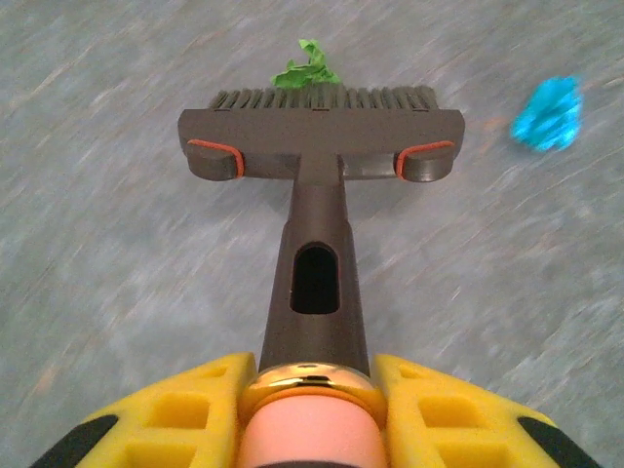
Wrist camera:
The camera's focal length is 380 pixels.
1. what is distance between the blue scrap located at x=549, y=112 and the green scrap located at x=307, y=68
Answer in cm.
15.6 centimeters
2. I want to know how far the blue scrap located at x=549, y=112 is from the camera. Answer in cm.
23.2 centimeters
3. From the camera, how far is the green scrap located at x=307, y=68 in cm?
25.8 centimeters
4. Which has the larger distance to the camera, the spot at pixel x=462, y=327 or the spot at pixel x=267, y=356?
the spot at pixel x=462, y=327
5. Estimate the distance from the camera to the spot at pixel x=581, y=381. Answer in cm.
23.6 centimeters
